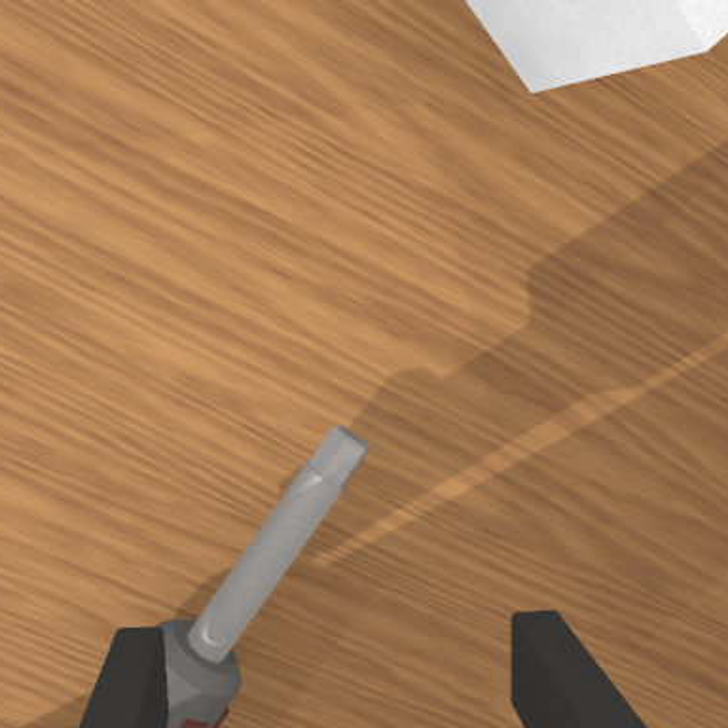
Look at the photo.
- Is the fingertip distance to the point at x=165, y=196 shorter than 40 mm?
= No
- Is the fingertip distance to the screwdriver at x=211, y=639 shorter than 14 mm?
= No
